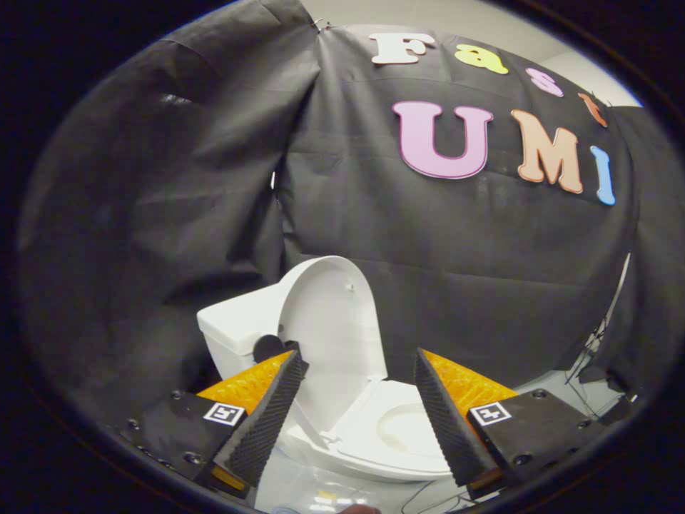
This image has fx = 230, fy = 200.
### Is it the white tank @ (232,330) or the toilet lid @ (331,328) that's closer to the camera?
the white tank

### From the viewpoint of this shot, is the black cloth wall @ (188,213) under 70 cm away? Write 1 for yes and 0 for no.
1

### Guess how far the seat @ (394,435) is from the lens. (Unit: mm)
roughly 369 mm

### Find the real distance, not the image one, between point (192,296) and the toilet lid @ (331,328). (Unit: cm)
roughly 30.3 cm

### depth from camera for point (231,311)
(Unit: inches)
roughly 13.2 in

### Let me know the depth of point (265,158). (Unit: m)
roughly 0.582 m

